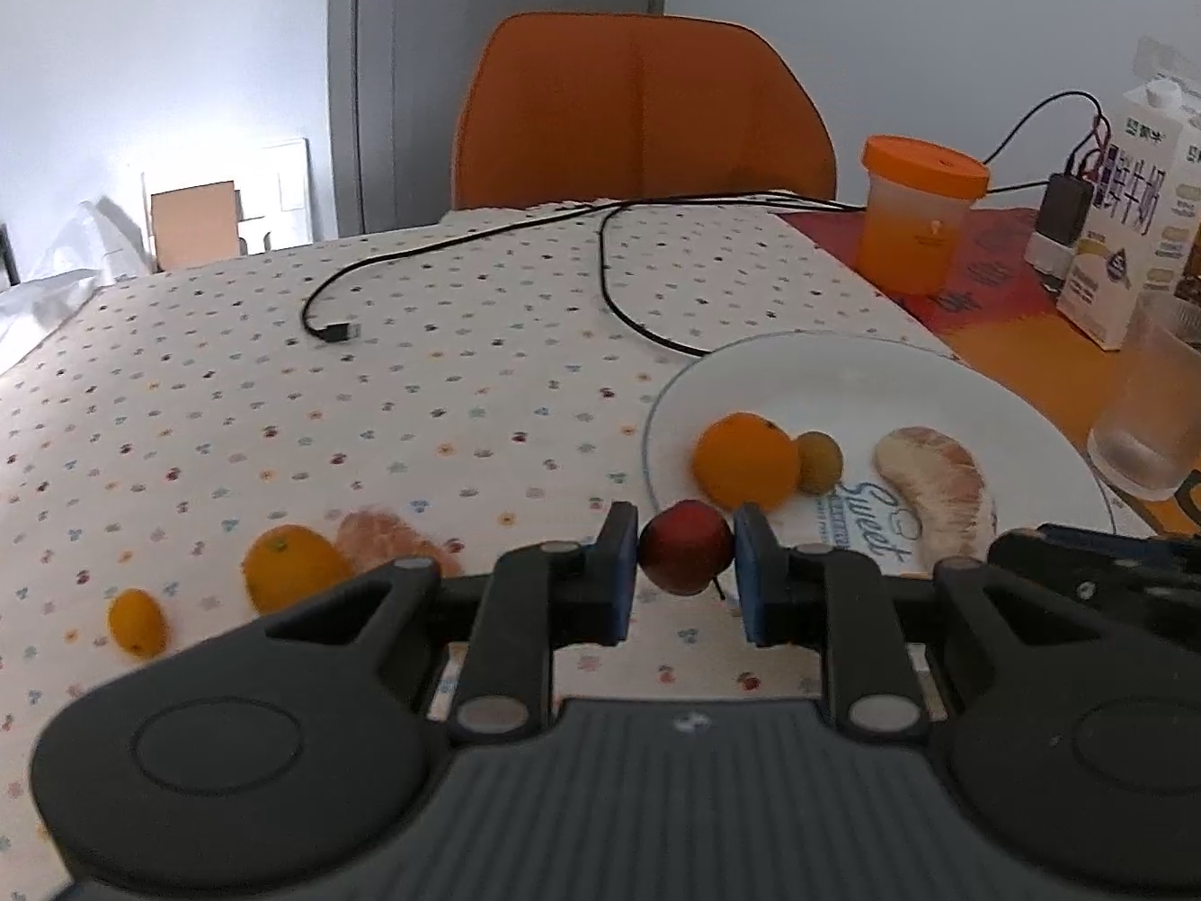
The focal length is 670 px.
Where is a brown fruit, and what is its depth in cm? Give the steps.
Location: (820, 459)
Endpoints: (818, 432), (822, 494)
Span in the image = √((822 - 818)² + (494 - 432)²) = 62 px
Real span ≈ 2.7 cm
Depth = focal length × real span / span in the image = 670 × 2.7 / 62 = 29.2 cm
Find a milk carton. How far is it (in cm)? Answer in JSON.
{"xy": [1164, 155], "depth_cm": 38.8}
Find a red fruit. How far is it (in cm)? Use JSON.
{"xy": [685, 548], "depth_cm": 12.9}
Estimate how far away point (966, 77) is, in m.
0.903
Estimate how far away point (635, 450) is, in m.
0.310
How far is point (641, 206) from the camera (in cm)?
58.6
